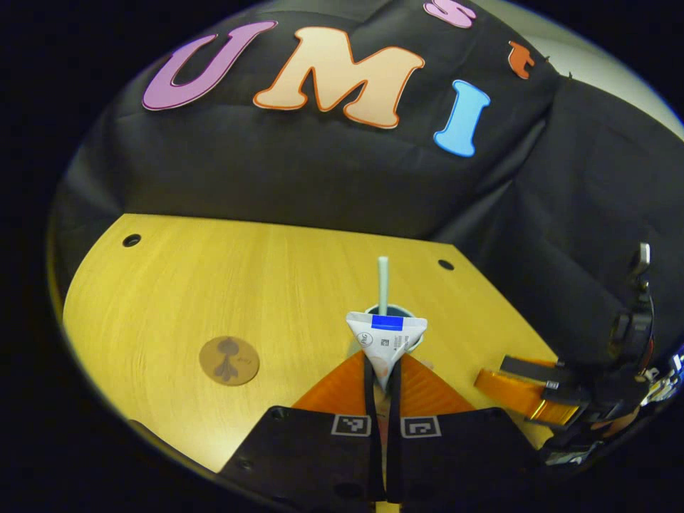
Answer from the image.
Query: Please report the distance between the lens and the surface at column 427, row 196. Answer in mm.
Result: roughly 640 mm
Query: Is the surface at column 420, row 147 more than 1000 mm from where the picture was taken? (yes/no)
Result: no
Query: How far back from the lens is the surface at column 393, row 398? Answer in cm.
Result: roughly 8.3 cm
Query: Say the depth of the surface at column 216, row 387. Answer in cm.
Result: roughly 20.7 cm
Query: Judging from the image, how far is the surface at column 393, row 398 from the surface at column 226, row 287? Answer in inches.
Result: roughly 14.2 in
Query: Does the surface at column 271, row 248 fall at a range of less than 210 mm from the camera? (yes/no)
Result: no
